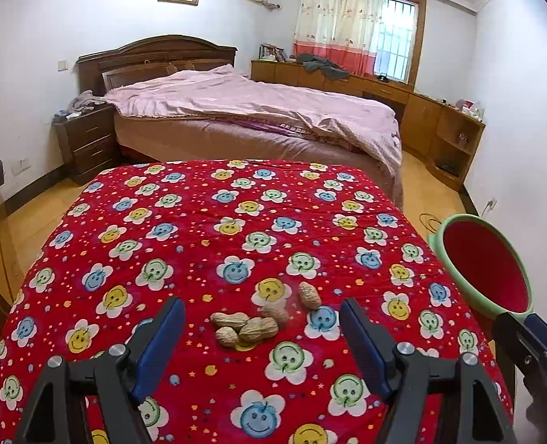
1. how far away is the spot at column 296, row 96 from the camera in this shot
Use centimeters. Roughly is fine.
165
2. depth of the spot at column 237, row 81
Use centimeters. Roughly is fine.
224
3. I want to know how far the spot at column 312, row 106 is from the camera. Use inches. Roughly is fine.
53
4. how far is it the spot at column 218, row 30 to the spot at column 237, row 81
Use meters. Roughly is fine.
0.95
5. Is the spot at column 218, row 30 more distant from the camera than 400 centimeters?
No.
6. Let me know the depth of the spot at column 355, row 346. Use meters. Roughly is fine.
0.09
